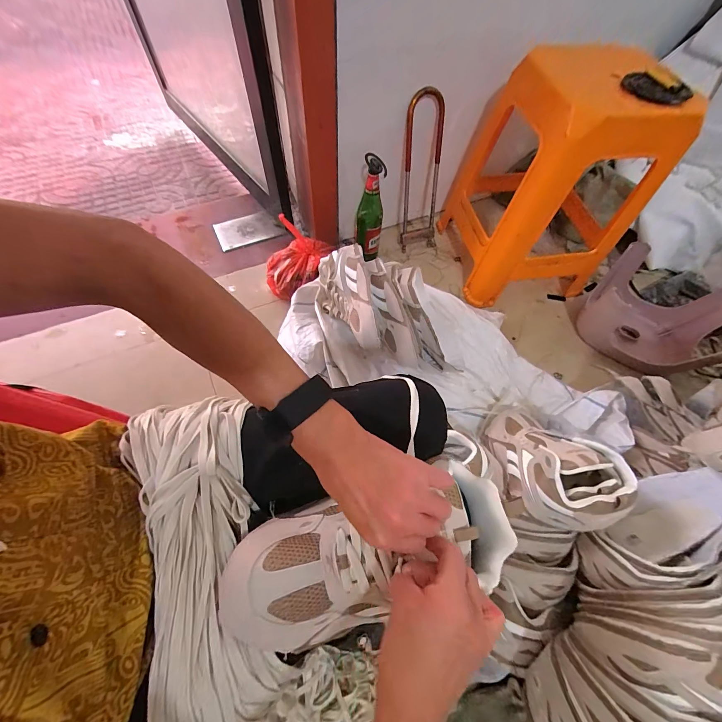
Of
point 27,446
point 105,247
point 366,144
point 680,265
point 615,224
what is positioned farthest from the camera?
point 680,265

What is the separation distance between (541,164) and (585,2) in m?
0.66

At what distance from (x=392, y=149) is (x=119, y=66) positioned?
3.782 ft

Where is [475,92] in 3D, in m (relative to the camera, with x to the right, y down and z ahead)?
(0.320, -0.750, 0.889)

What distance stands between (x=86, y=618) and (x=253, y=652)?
0.13m

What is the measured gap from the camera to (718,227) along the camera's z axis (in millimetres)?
914

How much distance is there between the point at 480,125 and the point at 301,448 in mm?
991

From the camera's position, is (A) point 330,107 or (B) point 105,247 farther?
(A) point 330,107

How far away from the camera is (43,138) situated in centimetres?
107.4

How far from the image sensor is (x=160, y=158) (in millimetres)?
1052

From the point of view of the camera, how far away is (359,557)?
0.913ft

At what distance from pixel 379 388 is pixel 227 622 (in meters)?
0.25

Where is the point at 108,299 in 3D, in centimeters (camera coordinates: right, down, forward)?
(-16.3, -4.0, 20.5)

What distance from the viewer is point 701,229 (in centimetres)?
93.1

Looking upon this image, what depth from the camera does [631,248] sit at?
31.76 inches

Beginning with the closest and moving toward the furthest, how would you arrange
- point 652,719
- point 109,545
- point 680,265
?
point 109,545
point 652,719
point 680,265

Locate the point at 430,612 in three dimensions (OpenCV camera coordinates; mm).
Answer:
(47, 169, 213)

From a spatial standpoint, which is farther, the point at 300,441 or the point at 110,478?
the point at 110,478

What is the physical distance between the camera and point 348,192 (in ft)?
3.53

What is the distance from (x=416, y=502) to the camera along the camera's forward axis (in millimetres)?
237

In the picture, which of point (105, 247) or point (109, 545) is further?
point (109, 545)

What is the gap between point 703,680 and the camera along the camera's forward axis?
350 millimetres

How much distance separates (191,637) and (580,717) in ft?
1.54
